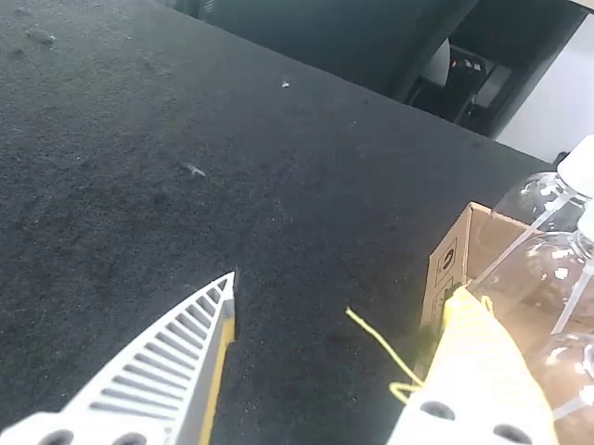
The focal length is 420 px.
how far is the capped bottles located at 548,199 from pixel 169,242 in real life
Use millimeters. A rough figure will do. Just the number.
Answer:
192
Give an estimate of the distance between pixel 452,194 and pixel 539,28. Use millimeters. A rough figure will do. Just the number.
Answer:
1436
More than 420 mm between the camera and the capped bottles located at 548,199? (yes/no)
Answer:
no
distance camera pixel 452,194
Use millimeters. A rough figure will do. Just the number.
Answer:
336
